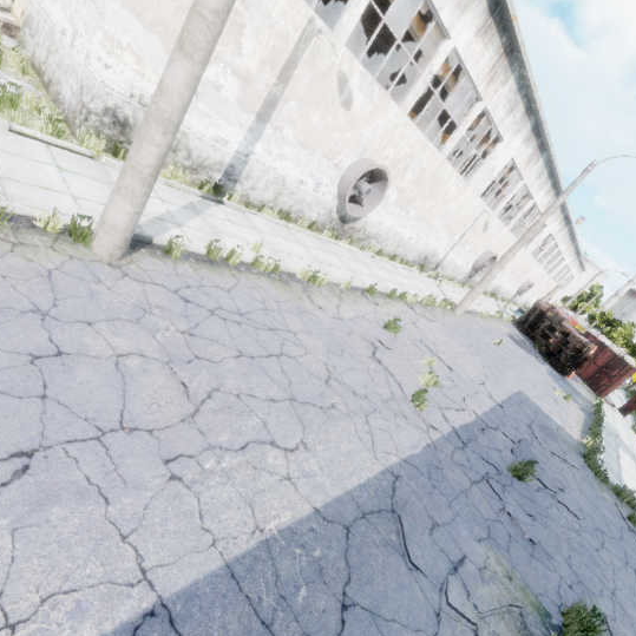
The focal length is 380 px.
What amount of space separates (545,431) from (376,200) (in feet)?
34.8

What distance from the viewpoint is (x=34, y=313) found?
4534mm

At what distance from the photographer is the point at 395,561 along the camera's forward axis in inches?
182

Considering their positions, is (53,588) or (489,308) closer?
(53,588)

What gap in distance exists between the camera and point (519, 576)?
5.73m

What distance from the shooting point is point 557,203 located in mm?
16534

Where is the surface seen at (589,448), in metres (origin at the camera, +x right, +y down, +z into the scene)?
(10.13, 4.88, 13.45)

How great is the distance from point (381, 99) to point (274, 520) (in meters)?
13.1

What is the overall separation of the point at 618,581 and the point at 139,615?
30.6 ft

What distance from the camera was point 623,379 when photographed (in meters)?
26.0

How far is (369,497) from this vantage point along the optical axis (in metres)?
5.24

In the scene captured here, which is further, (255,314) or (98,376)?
(255,314)

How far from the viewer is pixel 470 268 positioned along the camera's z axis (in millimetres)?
28713

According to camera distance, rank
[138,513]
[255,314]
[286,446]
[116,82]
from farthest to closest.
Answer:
1. [116,82]
2. [255,314]
3. [286,446]
4. [138,513]

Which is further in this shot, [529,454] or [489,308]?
[489,308]

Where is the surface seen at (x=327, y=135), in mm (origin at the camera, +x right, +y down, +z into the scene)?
(346, -6032, 12466)

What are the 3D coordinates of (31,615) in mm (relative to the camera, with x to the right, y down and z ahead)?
(-1885, 1966, 2618)

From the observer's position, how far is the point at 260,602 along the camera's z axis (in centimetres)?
343

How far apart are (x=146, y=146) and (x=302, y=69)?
714 cm

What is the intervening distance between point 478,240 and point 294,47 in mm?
19871

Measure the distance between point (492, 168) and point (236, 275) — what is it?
1790 centimetres

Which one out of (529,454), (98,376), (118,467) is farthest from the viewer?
(529,454)

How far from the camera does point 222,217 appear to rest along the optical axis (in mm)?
10422
